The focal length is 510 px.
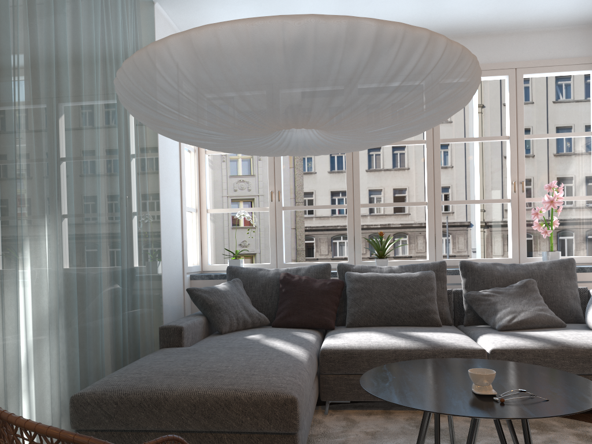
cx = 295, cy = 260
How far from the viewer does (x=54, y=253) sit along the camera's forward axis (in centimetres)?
238

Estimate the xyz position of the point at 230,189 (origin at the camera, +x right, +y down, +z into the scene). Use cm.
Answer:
(-810, -878, 6313)

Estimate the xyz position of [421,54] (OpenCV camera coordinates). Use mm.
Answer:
(386, -636, 1575)

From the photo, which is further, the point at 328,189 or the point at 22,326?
the point at 328,189

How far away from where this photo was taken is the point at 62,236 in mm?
2439

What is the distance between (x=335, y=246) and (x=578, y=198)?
5632 cm

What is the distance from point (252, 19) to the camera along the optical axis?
1451mm

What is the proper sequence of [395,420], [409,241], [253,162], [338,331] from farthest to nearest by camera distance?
[253,162] > [409,241] > [338,331] > [395,420]

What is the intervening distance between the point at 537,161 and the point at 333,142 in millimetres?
53140

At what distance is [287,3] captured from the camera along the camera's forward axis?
3.72m

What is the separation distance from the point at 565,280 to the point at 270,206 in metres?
2.41

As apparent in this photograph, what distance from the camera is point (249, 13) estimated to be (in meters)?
3.86

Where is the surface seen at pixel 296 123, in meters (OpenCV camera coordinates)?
(0.00, -0.51, 1.89)

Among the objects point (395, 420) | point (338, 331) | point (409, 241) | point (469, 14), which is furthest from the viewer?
point (409, 241)

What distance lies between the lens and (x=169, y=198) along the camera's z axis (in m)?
3.86

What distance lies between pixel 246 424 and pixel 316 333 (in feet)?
4.97

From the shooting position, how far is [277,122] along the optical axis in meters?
1.88

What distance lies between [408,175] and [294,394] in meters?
57.5

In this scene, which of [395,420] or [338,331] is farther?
[338,331]

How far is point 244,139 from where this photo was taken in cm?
214

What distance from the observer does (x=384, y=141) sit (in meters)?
2.26

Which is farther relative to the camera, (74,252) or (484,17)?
(484,17)

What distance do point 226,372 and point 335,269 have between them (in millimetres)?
2330
